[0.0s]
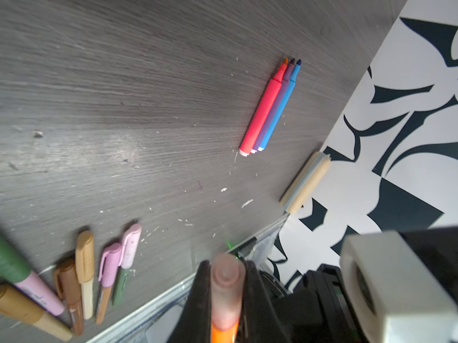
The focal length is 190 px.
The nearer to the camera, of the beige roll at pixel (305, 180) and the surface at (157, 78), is the surface at (157, 78).
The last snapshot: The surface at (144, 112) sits 15.3 centimetres from the camera.
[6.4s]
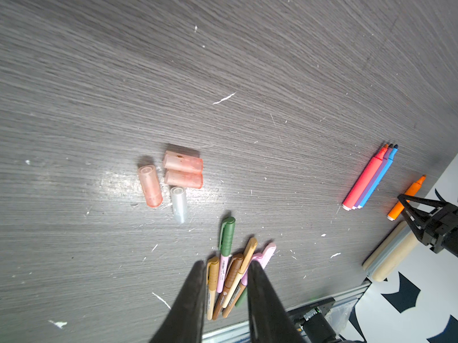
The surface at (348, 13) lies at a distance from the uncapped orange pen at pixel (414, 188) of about 46.3 centimetres.
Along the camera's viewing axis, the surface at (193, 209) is 22.3 centimetres out.
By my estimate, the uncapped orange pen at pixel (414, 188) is 47.0 centimetres from the camera.
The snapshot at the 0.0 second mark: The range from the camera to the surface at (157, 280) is 32.2 centimetres.
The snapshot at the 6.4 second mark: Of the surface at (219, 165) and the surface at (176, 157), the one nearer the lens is the surface at (176, 157).
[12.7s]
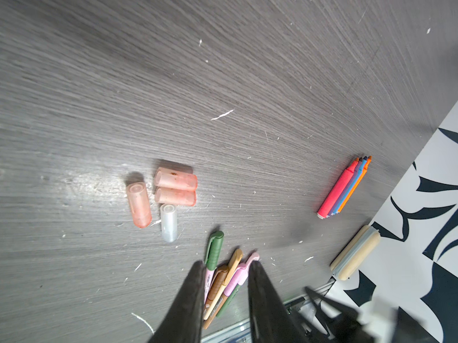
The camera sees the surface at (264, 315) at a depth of 6.4 centimetres.
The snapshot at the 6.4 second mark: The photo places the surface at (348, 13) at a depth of 19.5 centimetres.
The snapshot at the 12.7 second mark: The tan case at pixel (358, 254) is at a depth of 57.8 centimetres.
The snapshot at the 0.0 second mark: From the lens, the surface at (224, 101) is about 20.5 centimetres away.
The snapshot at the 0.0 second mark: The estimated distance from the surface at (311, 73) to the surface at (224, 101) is 17.6 centimetres.
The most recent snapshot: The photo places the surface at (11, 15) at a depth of 8.9 centimetres.
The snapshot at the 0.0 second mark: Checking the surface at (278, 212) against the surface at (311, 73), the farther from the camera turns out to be the surface at (278, 212).
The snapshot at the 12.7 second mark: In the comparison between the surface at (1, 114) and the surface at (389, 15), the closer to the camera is the surface at (1, 114).
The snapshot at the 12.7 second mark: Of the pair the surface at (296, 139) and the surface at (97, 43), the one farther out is the surface at (296, 139).
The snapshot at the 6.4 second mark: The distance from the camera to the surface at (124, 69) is 13.8 centimetres.
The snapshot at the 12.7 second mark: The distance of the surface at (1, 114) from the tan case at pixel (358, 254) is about 73.9 centimetres.
